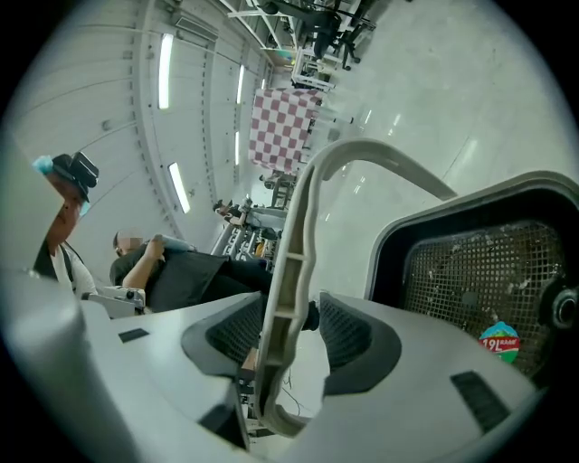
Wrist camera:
What's the depth of point (255, 237) in this frame? In m, please.
3.20 m.
From the camera, how far is point (199, 149)? In m, please.
2.32 m.
Estimate the true distance between point (212, 176) and point (255, 237). In m, please.
1.85 m.
Identify whichever of point (212, 176) and point (298, 129) lies farther from the camera.
Point (212, 176).
